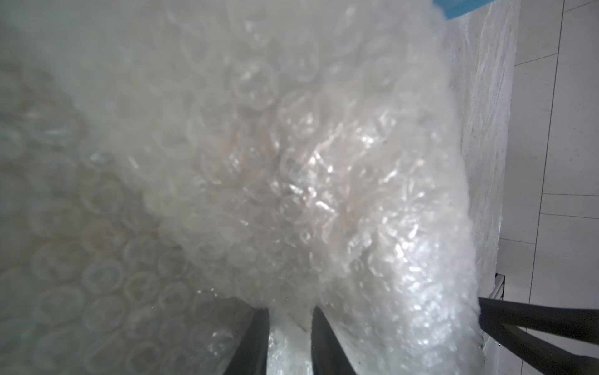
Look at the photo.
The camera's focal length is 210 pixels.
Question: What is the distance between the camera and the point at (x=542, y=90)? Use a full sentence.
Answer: The camera is separated from the point at (x=542, y=90) by 40.4 centimeters.

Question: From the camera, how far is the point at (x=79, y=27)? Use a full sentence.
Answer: The point at (x=79, y=27) appears at a camera distance of 5.1 centimeters.

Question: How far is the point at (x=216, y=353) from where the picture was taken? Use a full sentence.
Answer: The distance between the lens and the point at (x=216, y=353) is 7.6 centimeters.

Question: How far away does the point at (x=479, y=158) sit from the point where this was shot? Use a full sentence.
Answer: The distance between the lens and the point at (x=479, y=158) is 28.8 centimeters.

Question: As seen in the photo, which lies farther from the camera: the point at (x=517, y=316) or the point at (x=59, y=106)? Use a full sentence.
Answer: Of the point at (x=517, y=316) and the point at (x=59, y=106), the more distant from the viewpoint is the point at (x=517, y=316).

